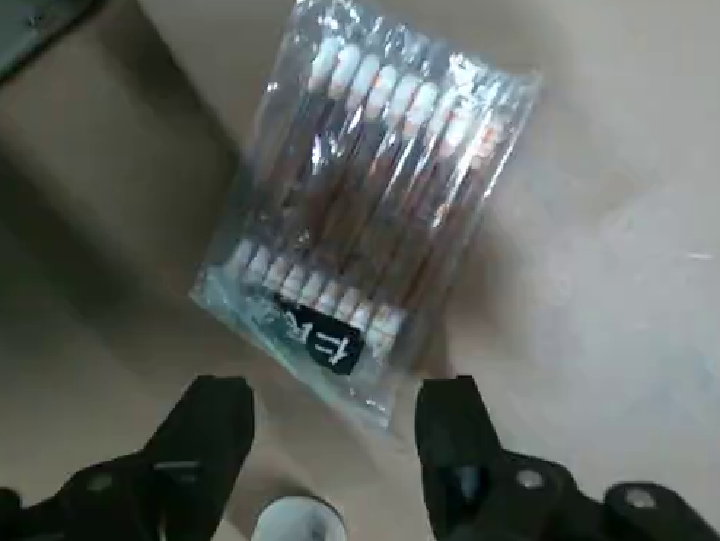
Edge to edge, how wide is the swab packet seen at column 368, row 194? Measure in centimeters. 7.3 centimeters
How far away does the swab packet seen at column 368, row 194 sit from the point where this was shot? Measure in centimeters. 17.0 centimeters
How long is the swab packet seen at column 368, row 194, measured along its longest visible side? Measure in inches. 4.4 inches
